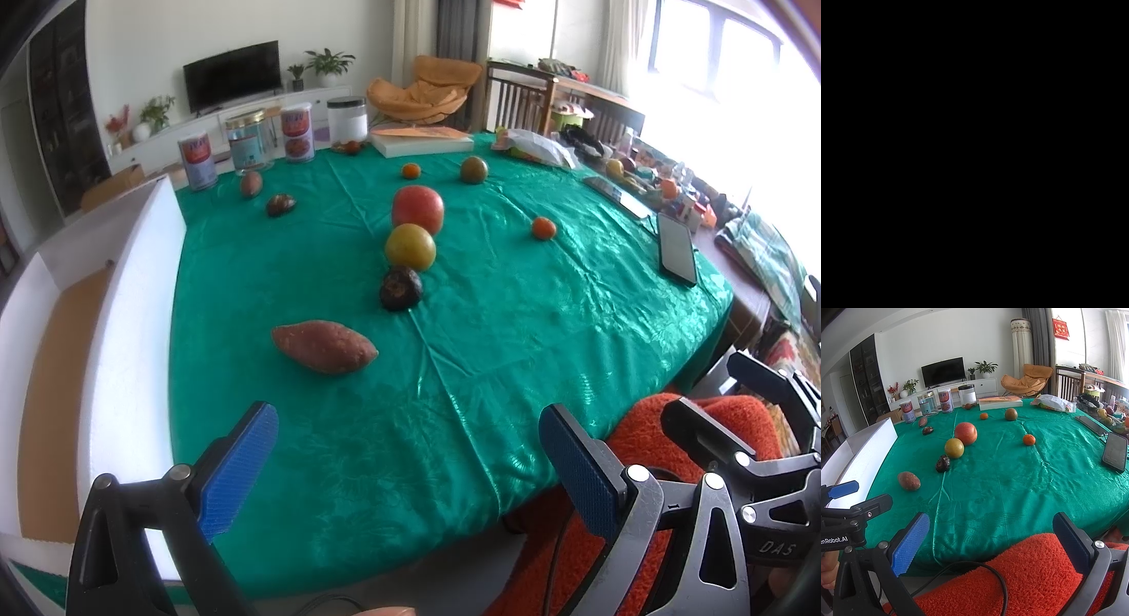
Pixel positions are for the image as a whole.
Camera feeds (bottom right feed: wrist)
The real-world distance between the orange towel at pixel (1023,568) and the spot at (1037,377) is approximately 264 cm.
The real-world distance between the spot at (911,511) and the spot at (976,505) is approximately 14 cm.
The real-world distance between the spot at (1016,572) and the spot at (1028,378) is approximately 262 cm.
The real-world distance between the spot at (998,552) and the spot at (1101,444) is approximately 45 cm.
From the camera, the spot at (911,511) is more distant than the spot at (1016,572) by 15 cm.
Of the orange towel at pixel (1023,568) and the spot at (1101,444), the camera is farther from the spot at (1101,444).
